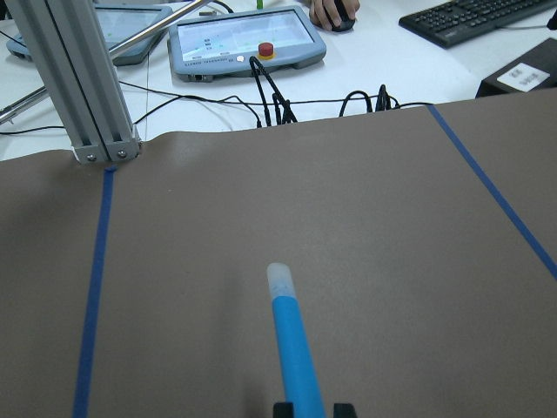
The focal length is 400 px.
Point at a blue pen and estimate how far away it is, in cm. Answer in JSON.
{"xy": [302, 392], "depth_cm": 17.7}
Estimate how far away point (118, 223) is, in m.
0.400
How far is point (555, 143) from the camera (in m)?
0.475
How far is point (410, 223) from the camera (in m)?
0.396
